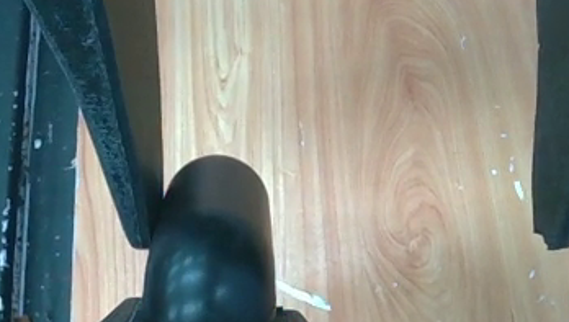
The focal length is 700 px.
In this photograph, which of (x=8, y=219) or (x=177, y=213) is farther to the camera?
(x=8, y=219)

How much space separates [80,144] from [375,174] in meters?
0.15

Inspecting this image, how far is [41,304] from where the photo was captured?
1.105ft

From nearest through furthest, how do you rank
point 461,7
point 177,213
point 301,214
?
point 177,213
point 301,214
point 461,7

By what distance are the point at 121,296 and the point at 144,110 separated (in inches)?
8.19

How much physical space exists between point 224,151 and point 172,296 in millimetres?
234

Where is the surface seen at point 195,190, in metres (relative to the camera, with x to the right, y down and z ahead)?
(-0.018, 0.006, 0.140)

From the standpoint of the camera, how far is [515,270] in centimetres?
29.9

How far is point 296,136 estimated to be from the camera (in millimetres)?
344

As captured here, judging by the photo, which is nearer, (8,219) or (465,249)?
(465,249)

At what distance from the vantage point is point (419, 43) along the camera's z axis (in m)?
0.35

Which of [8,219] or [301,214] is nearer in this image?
[301,214]

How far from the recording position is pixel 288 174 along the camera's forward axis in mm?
336

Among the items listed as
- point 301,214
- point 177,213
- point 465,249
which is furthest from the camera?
point 301,214

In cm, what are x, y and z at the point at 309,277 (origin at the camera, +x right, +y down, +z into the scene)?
(1.1, 5.3, 31.4)

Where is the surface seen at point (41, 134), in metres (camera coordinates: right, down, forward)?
(-0.132, -0.014, 0.377)

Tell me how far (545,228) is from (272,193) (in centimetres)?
19.6

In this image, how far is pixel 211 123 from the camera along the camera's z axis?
0.36 meters

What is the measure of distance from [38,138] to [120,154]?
0.881ft

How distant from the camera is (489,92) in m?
0.34

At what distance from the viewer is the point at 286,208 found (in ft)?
1.08

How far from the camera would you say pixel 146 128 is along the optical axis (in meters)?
0.14

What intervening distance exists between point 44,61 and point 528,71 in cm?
25.6
